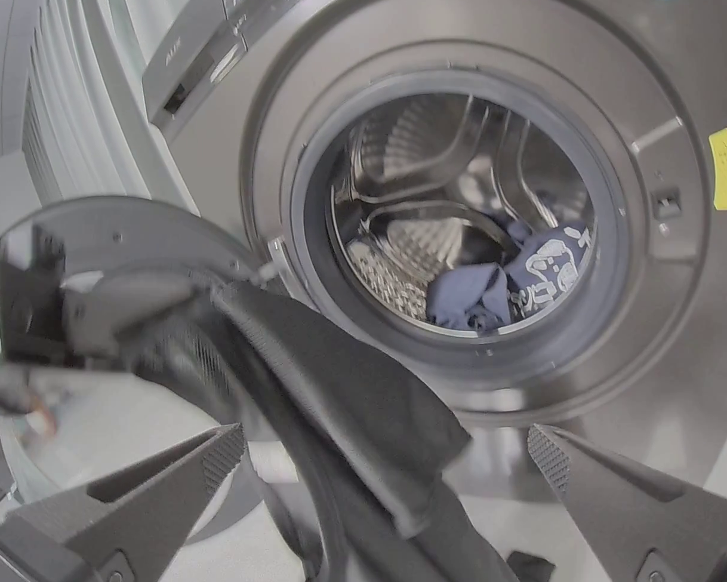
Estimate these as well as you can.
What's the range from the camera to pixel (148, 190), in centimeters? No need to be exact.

The depth is 112 centimeters.

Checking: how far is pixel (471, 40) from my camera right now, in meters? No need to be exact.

Maybe 0.17 meters.

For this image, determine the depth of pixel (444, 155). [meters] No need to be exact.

Roughly 0.49 meters from the viewpoint.

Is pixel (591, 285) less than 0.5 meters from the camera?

Yes

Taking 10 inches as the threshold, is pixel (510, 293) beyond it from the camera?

Yes

